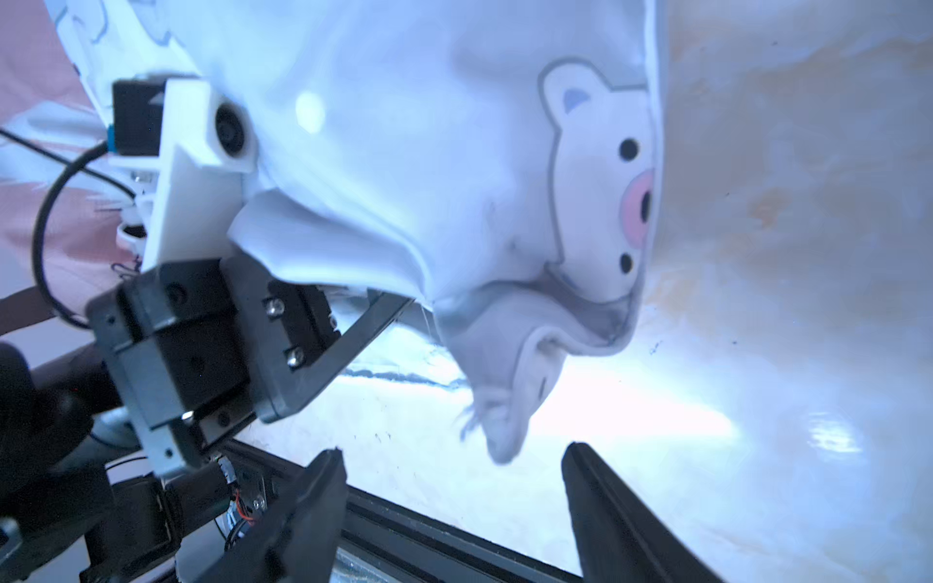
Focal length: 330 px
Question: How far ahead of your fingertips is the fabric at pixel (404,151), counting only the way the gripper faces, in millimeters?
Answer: 51mm or so.

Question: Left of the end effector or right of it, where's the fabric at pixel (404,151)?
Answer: The answer is left.

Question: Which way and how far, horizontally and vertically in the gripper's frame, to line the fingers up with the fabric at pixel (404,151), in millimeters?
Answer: The gripper should go 19mm left and 77mm up.

